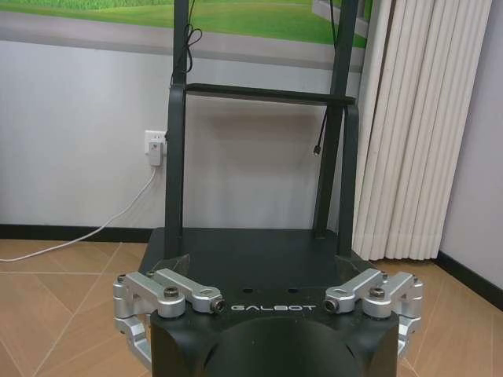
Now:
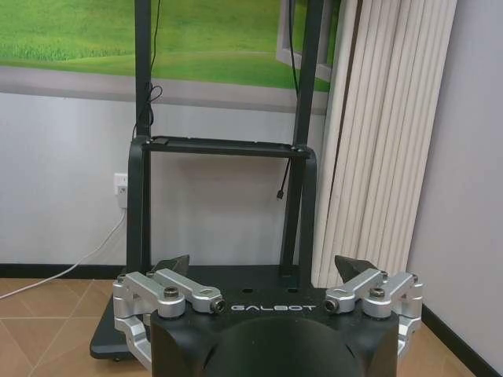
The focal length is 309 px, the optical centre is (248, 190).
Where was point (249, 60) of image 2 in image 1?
[285, 13]
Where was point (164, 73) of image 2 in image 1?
[199, 24]
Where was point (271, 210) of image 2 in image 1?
[303, 172]
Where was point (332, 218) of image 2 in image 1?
[370, 176]
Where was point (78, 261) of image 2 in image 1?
[104, 224]
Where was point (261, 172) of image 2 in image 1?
[294, 131]
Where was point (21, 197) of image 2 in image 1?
[50, 154]
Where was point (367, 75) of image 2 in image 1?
[409, 23]
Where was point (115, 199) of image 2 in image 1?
[146, 158]
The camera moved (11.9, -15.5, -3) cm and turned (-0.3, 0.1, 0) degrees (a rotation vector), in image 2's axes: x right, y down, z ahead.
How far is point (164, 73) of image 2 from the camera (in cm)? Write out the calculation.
In image 1: (199, 24)
Lens distortion: small
With the camera's turn undone = (199, 24) rotated by (0.3, -0.1, 0) degrees = (198, 22)
Disparity in y = 22 - 73 = -51 px
Pixels from centre = 22 - 190 = -168 px
Depth = (focal length · move down - pixels from centre · move ahead) / disparity = (309 · (-15.5) - (-168) · (-3)) / (-51) = (-4789.5 - 504) / (-51) = -5293.5 / (-51) = 103.8 cm
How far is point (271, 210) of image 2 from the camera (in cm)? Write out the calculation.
In image 1: (303, 172)
Lens distortion: small
With the camera's turn undone = (303, 172) rotated by (0.3, -0.1, 0) degrees = (302, 170)
Disparity in y = 170 - 210 = -40 px
Pixels from centre = 170 - 190 = -20 px
Depth = (focal length · move down - pixels from centre · move ahead) / disparity = (309 · (-15.5) - (-20) · (-3)) / (-40) = (-4789.5 - 60) / (-40) = -4849.5 / (-40) = 121.2 cm
